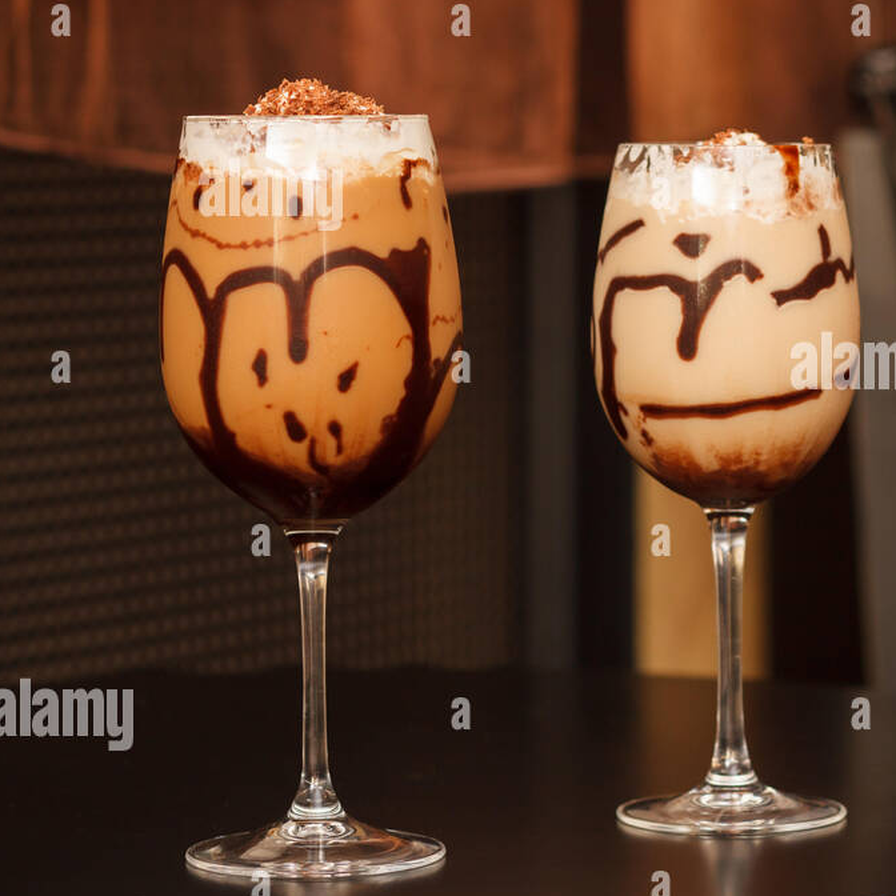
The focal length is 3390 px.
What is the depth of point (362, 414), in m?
0.93
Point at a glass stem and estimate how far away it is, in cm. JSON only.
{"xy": [314, 675], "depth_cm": 93.1}
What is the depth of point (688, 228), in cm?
96.3
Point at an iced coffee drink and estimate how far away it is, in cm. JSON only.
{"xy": [312, 376], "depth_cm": 91.9}
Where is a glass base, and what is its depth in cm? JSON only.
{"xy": [315, 850], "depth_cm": 92.4}
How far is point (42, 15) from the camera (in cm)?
144.6
